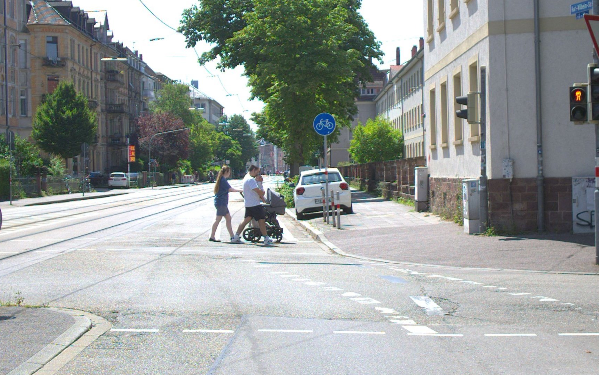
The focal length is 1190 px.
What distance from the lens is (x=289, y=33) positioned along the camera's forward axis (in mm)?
51085

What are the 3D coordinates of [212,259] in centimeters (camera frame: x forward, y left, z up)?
(2031, 148, -122)

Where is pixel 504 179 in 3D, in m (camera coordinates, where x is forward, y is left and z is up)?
(23.19, -3.98, 0.16)

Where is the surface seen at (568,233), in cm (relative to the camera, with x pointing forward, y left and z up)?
(2257, -508, -87)

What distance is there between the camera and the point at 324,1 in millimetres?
52063

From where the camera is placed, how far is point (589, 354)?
1016cm

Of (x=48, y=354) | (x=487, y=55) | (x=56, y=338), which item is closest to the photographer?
(x=48, y=354)

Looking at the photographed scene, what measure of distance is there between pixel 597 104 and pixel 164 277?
7.06m

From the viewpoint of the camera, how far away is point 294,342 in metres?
10.6

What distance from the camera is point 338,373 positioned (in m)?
8.98

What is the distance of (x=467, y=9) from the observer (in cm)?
2719

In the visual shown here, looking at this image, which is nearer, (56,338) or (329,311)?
(56,338)

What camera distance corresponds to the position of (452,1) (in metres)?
31.2

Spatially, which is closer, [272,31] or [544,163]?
[544,163]

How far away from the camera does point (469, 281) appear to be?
16.3 metres

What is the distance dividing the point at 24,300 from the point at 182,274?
13.9 feet

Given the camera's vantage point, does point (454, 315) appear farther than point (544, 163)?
No

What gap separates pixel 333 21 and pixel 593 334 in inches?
1649

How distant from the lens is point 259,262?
65.3 ft

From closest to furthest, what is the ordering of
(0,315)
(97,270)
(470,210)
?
1. (0,315)
2. (97,270)
3. (470,210)

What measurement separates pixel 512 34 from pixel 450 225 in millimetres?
5673

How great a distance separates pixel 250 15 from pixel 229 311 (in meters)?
49.1

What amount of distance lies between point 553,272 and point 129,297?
23.5 feet
